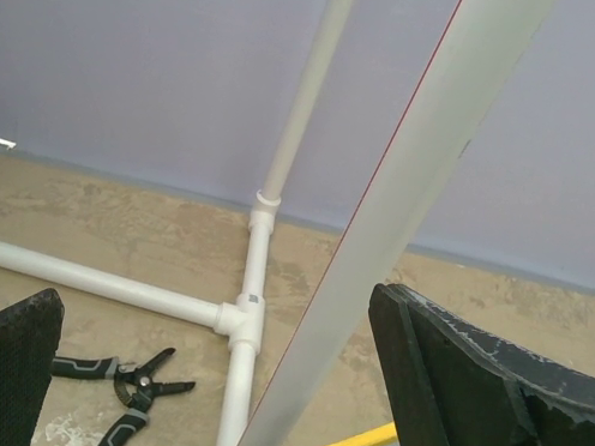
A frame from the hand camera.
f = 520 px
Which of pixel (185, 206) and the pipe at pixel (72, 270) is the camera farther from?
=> pixel (185, 206)
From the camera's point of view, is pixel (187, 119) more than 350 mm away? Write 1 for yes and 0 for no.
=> 1
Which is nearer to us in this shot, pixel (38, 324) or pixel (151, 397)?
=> pixel (38, 324)
